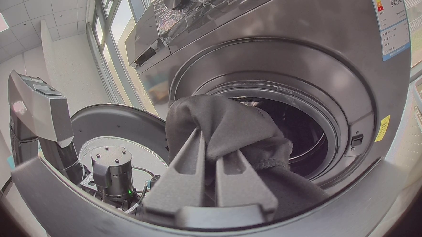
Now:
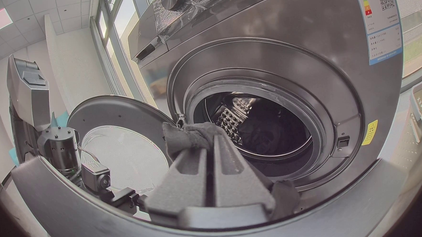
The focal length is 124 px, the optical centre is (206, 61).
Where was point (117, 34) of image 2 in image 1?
[113, 40]
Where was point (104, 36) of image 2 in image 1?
[101, 42]
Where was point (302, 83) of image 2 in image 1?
[318, 83]
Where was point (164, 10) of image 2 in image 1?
[167, 9]
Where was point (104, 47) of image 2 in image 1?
[100, 53]
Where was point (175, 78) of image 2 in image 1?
[178, 83]
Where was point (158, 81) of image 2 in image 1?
[157, 86]
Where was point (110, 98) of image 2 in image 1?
[108, 107]
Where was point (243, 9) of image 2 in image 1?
[257, 6]
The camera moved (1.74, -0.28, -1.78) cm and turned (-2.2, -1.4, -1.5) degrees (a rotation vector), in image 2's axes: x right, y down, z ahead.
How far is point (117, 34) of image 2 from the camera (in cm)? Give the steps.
Match in image 1: (113, 40)
Lens distortion: too large to triangulate
Estimated depth ~ 209.4 cm
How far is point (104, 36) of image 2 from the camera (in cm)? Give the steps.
Match in image 1: (101, 42)
Lens distortion: too large to triangulate
Estimated depth ~ 263.8 cm
